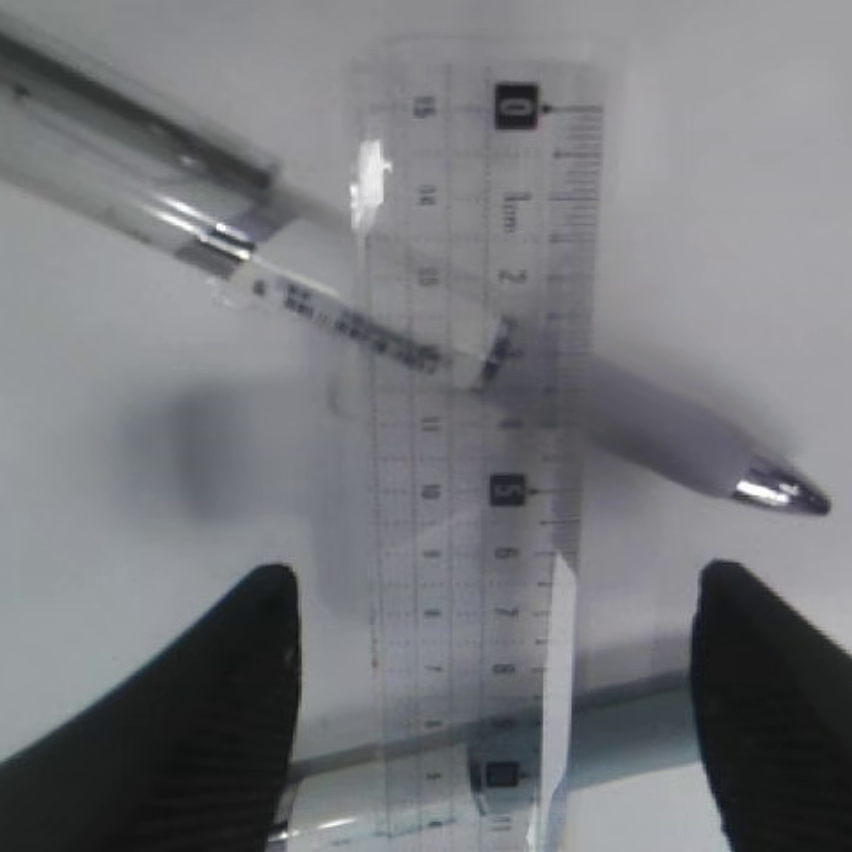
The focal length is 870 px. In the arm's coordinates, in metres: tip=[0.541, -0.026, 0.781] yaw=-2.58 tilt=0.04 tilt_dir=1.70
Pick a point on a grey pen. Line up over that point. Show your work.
Grey pen: pixel (9, 102)
Going straight down, the gripper lands at: (499, 584)
Gap right in the picture ≈ -0.056 m
Gap up in the picture ≈ 0.068 m
Picture right, in the arm's axes = (cos(yaw), sin(yaw)) = (cos(-2.58), sin(-2.58)) = (-0.846, -0.533)
Picture up, in the arm's axes = (-sin(yaw), cos(yaw)) = (0.533, -0.846)
Move = gap right × picture right + gap up × picture up = -0.056 × (-0.846, -0.533) + 0.068 × (0.533, -0.846) = (0.084, -0.028) m
New position = tip + move = (0.541, -0.026) + (0.084, -0.028) = (0.625, -0.054) m
Distance to move = √(0.084² + (-0.028)²) = 0.089 m
Lined up to begin with (within 0.02 m)? 0.089 ≥ 0.02, so no
